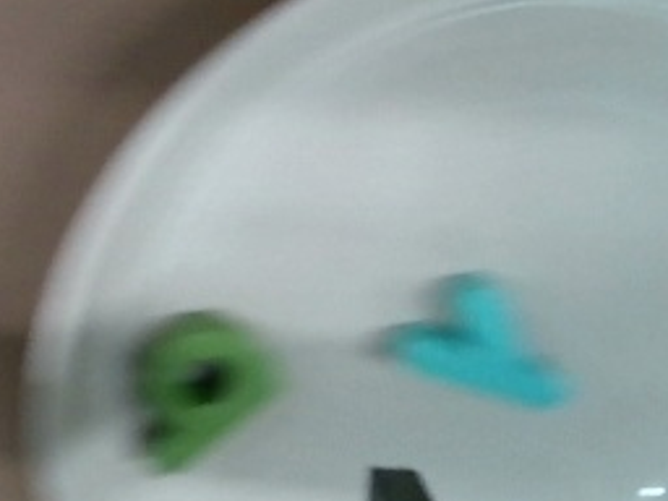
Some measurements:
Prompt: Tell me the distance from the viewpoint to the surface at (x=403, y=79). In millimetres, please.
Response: That's 189 mm.

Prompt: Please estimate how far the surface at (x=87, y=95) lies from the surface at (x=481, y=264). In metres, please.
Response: Estimated: 0.085 m.

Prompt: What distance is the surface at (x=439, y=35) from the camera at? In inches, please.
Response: Its depth is about 7.3 in.

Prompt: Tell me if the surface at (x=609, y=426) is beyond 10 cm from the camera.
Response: Yes.

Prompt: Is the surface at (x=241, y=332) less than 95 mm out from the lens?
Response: No.

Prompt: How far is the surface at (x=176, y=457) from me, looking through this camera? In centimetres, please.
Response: 21.0 cm, roughly.

